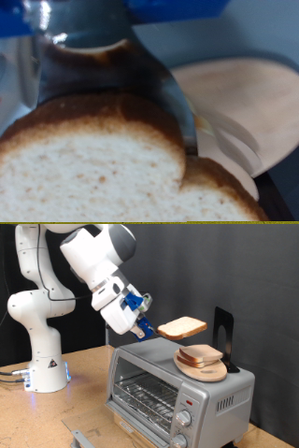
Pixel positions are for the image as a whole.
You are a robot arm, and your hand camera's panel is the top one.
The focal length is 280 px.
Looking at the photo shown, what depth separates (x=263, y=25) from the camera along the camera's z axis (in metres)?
0.174

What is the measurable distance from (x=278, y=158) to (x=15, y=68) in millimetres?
214

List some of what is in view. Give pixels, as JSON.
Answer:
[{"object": "toast", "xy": [94, 177]}]

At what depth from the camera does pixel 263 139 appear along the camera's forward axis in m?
0.211

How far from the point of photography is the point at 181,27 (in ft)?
0.546

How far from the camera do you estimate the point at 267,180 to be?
9.42 inches

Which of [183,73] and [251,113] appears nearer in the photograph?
[183,73]

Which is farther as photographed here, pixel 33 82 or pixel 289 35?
pixel 33 82

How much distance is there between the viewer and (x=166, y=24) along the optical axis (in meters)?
0.164

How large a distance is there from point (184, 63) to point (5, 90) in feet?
0.447

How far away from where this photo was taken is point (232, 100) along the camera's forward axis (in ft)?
0.602

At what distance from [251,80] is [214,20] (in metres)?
0.044

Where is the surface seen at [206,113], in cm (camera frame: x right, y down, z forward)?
(3.4, 0.2, 18.5)

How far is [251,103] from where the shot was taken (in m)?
0.188

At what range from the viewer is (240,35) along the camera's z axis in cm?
17.6

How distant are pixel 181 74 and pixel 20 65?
127mm

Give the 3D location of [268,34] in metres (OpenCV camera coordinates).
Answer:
(0.071, -0.047, 0.178)
